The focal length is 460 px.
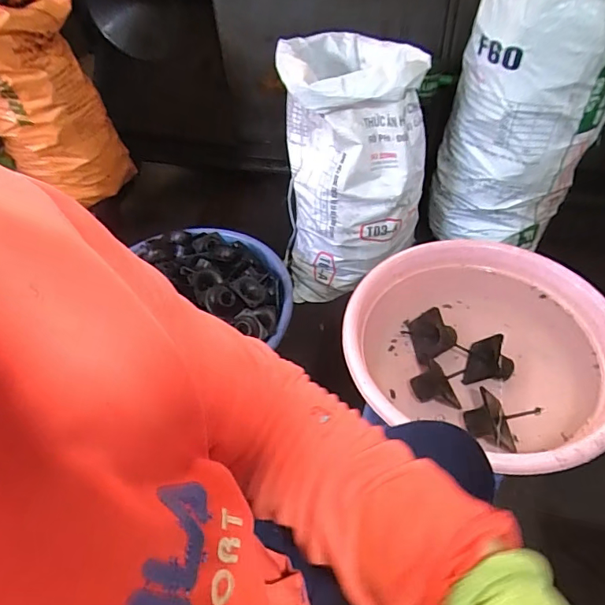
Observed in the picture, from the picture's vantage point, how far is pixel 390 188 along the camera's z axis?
1.274 m

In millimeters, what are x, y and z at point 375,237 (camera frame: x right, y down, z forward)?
(219, -196, 1375)

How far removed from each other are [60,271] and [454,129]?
1425 millimetres

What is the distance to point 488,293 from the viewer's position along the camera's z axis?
0.879m

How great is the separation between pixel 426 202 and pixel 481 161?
0.663 feet

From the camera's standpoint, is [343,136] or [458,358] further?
[343,136]

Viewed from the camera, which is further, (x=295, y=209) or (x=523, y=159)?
(x=295, y=209)

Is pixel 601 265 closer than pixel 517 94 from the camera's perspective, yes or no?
No

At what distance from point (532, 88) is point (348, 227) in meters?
0.591

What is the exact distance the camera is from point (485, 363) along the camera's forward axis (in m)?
0.797

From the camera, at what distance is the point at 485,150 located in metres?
1.313

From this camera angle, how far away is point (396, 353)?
2.739ft

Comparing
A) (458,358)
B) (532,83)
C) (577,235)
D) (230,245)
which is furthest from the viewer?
(577,235)

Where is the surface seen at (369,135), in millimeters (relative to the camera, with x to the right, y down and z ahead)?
(185, -459, 1258)

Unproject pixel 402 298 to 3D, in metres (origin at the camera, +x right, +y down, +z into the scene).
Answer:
(0.192, -0.008, 0.874)

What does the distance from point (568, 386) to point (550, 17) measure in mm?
859

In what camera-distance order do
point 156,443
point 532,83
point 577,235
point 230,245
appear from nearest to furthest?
point 156,443 < point 532,83 < point 230,245 < point 577,235

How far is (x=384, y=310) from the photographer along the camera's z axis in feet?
2.782

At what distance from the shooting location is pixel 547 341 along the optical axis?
2.654 ft

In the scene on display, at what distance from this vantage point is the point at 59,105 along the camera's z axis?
4.606ft

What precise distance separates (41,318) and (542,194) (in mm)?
1456

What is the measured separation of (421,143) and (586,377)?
2.781 ft

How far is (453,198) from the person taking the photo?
1434mm
